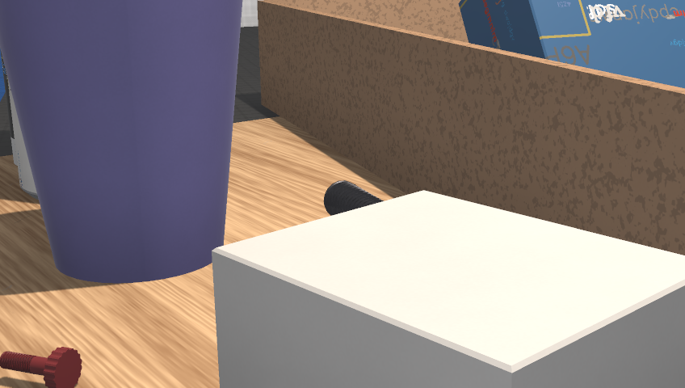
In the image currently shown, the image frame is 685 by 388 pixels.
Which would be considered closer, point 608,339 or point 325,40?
point 608,339

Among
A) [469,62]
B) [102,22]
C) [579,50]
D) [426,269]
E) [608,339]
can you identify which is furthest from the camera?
[579,50]

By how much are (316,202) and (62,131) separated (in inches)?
5.64

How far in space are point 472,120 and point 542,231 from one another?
142 millimetres

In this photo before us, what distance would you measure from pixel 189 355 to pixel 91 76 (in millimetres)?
97

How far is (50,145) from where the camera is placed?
31.4cm

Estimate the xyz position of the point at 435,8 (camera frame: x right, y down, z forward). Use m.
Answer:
(0.071, -0.140, 0.699)

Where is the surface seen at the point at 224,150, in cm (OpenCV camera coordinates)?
(-4.3, -1.6, 33.8)

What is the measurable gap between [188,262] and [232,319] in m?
0.120

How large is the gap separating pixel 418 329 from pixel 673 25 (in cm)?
29.4

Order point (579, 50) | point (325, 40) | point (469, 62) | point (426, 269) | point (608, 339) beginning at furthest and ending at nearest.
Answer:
point (325, 40)
point (579, 50)
point (469, 62)
point (426, 269)
point (608, 339)

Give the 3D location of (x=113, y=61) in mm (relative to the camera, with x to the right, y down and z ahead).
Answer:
(-74, -43, 298)

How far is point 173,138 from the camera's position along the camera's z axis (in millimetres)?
315

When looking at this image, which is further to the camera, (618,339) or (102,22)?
(102,22)

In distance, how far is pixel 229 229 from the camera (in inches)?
15.25

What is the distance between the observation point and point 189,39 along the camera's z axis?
0.306m

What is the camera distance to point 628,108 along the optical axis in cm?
26.9

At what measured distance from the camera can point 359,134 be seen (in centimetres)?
48.7

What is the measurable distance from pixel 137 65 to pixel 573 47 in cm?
19.1

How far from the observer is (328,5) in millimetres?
670

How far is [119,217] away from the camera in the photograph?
31.9 centimetres

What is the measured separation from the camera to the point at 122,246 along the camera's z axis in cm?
32.3

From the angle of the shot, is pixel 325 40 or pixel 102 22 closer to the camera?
pixel 102 22
